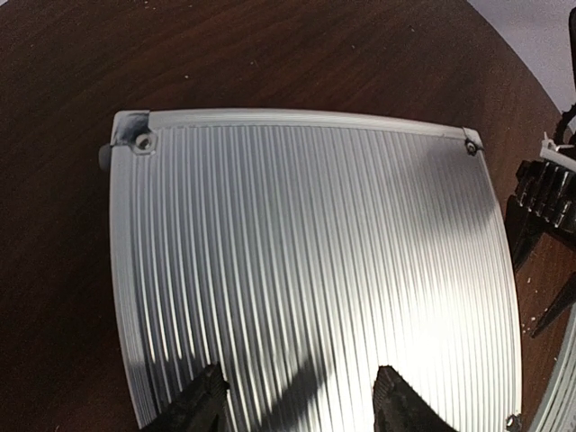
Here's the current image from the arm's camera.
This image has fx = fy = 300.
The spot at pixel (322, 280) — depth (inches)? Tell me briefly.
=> The depth of the spot at pixel (322, 280) is 4.5 inches.
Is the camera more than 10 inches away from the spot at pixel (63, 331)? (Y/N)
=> N.
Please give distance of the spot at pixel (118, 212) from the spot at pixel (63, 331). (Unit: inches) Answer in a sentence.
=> Taking depth into account, the spot at pixel (118, 212) and the spot at pixel (63, 331) are 3.8 inches apart.
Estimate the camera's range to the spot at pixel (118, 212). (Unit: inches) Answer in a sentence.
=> The spot at pixel (118, 212) lies at roughly 3.8 inches from the camera.
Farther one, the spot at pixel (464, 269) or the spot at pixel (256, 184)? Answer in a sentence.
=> Comparing the spot at pixel (464, 269) with the spot at pixel (256, 184), the object at greater depth is the spot at pixel (464, 269).
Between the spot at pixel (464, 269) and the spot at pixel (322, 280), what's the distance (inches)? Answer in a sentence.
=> Between the spot at pixel (464, 269) and the spot at pixel (322, 280), the distance is 3.2 inches.
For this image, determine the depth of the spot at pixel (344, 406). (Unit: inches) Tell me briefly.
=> The depth of the spot at pixel (344, 406) is 4.1 inches.
